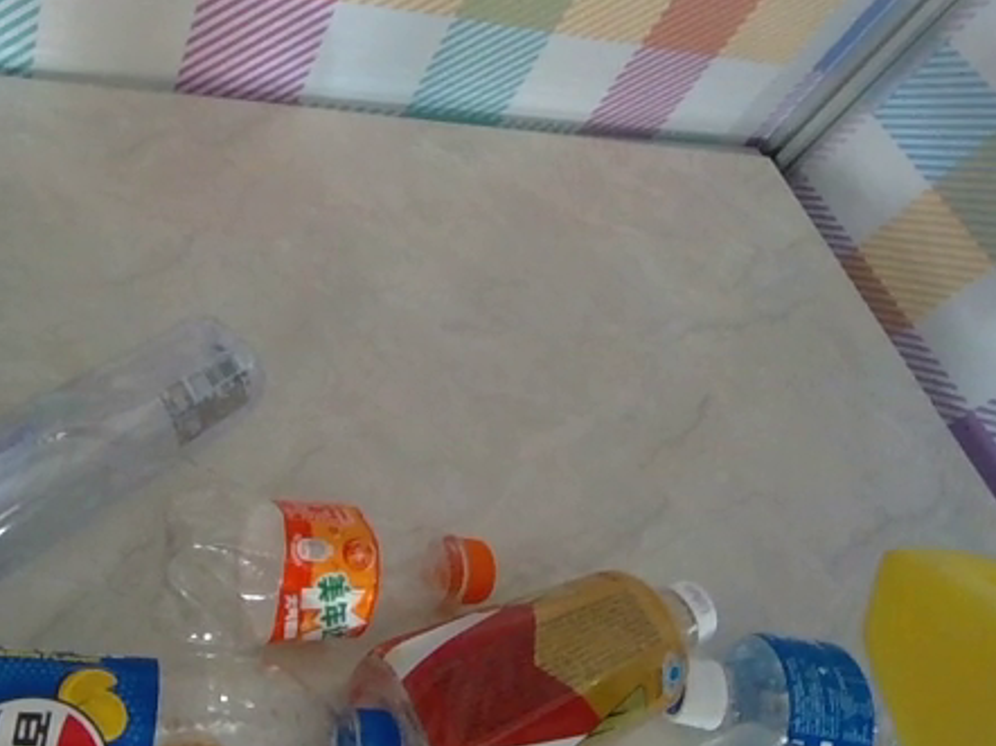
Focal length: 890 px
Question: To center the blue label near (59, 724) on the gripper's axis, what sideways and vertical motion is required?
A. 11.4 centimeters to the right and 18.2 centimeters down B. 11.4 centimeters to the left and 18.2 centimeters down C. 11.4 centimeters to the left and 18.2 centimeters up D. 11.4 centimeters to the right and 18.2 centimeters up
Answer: B

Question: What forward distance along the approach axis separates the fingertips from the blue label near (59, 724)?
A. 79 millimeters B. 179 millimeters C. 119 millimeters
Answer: C

